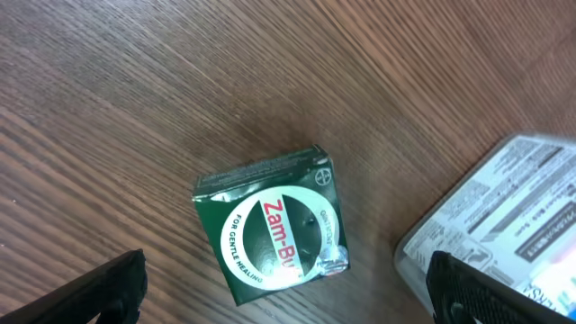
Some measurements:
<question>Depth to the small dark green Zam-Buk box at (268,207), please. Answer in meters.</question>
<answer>Around 0.127m.</answer>
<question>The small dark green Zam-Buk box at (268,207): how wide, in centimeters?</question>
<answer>Around 6.0cm.</answer>
